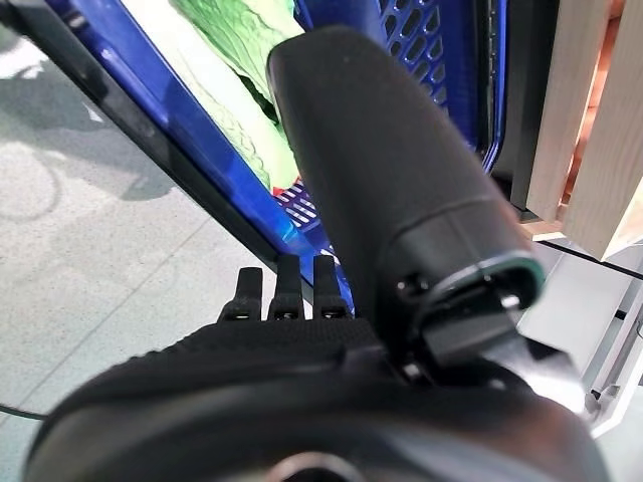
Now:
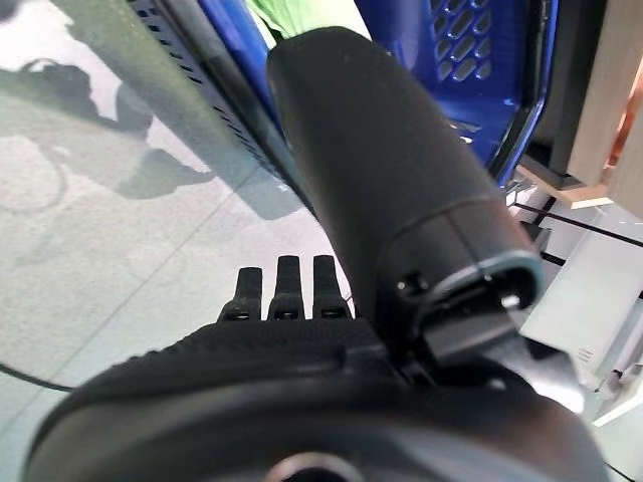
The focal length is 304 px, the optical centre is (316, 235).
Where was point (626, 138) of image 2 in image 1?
[575, 179]
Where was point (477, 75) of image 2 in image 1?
hidden
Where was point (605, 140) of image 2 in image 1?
[557, 180]
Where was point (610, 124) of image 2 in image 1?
[561, 165]
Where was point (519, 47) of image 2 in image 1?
[473, 96]
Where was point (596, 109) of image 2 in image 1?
[548, 152]
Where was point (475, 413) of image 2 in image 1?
on the gripper
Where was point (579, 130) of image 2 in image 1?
[534, 169]
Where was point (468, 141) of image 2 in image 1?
hidden
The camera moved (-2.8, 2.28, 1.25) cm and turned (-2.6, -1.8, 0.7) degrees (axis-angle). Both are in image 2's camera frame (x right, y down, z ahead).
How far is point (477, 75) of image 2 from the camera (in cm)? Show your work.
Match in image 1: hidden, so can't triangulate
Depth by eye ≈ 36.6 cm
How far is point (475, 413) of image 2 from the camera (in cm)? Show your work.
Match in image 1: it moves with the camera, so can't triangulate
Depth by eye ≈ 4.7 cm
